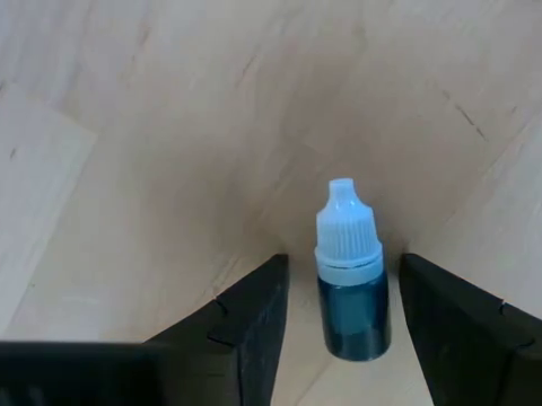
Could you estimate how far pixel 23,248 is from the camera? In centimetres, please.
That's 11.7 cm.
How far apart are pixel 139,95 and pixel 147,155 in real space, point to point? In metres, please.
approx 0.017 m
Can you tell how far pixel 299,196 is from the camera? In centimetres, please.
Looks like 11.1 cm.
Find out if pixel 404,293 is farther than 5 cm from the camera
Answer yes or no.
yes
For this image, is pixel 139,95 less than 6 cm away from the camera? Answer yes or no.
no
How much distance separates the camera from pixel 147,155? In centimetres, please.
The camera is 10.8 cm from pixel 147,155.
